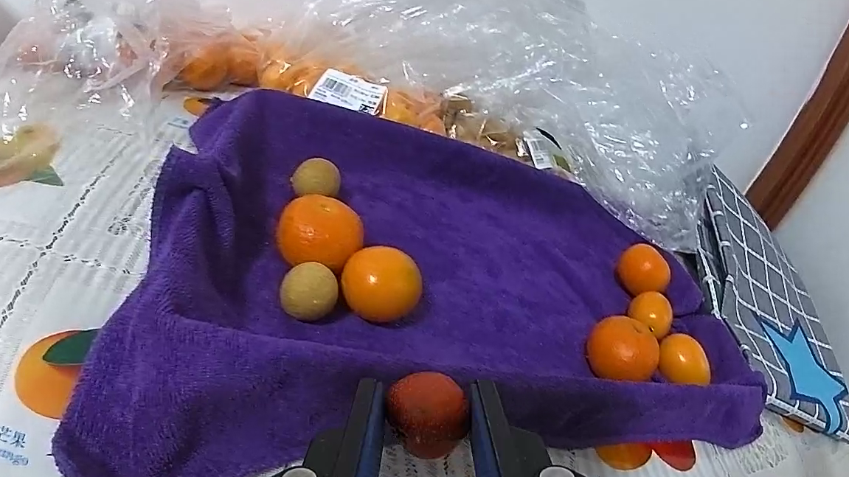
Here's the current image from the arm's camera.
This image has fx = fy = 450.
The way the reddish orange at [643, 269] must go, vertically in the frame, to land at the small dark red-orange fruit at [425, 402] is down.
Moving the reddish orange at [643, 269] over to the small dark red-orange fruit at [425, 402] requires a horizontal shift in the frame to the left.
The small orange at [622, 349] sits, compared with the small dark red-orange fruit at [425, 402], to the right in the photo.
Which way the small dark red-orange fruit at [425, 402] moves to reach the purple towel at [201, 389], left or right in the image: left.
